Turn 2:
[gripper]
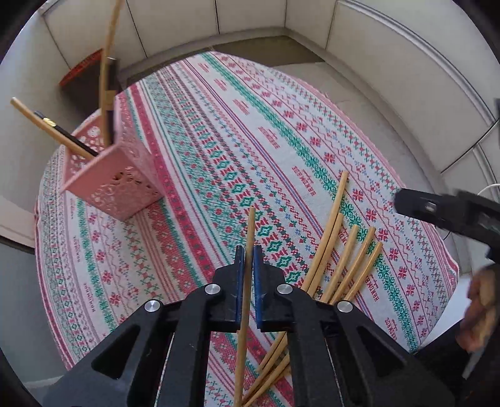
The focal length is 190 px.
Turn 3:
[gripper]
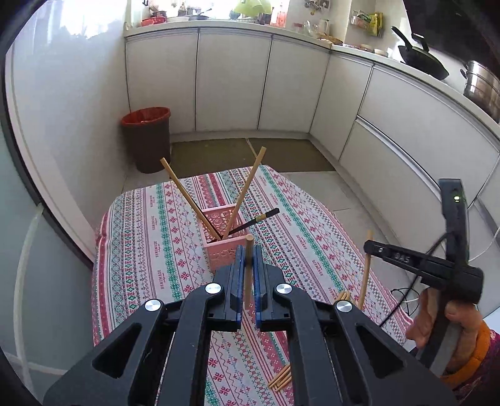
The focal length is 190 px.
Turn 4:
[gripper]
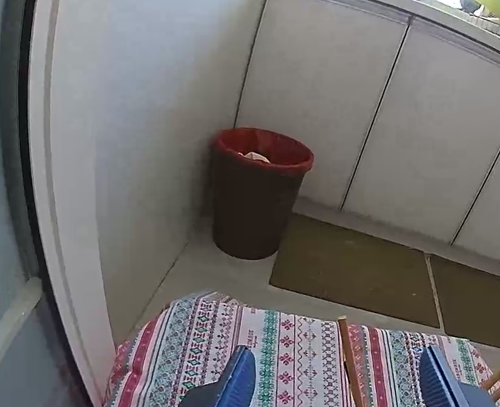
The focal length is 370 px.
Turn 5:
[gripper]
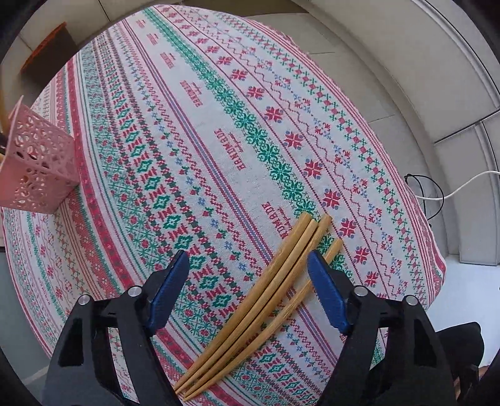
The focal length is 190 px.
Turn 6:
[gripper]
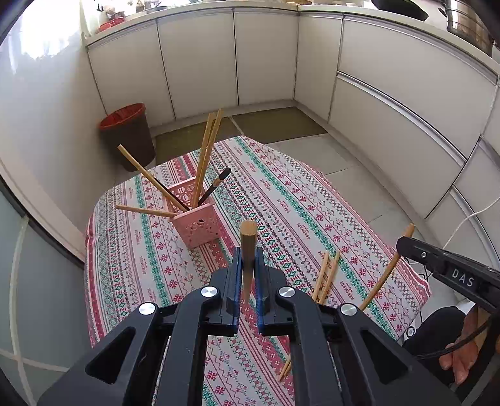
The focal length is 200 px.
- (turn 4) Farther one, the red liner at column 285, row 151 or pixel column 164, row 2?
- My answer is the red liner at column 285, row 151.
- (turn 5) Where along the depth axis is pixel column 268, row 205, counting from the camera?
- Estimated at 15 cm.
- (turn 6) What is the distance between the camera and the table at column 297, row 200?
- I'd estimate 43 cm.
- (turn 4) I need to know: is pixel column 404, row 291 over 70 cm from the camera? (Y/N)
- Y.
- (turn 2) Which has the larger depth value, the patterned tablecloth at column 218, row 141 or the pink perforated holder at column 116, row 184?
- The patterned tablecloth is the more distant one.
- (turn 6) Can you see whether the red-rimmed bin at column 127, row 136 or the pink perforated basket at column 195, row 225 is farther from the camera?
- The red-rimmed bin, by depth.
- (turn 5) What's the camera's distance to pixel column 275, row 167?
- Estimated at 15 cm.
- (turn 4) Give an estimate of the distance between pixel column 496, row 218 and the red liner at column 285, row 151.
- approx 73 cm
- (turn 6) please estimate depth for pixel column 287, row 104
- 128 cm from the camera.
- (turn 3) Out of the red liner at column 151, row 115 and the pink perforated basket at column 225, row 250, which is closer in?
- Going with the pink perforated basket.
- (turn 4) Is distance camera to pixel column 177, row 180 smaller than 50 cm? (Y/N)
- N.
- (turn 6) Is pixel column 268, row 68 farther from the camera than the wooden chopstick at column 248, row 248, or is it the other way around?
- I think pixel column 268, row 68.
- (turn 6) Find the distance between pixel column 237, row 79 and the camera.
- I'd say 103 cm.
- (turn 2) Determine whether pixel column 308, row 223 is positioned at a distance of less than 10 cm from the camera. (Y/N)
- N.
